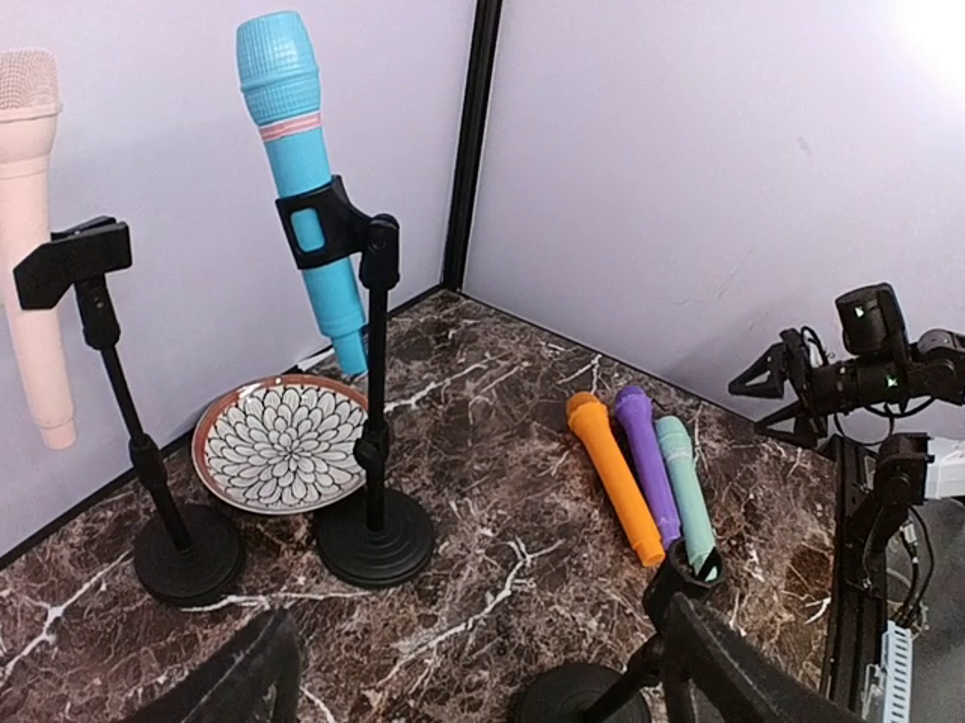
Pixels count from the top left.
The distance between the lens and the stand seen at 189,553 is 16 inches.
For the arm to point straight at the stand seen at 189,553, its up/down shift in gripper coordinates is 9 inches down.
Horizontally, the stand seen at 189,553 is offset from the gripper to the left.
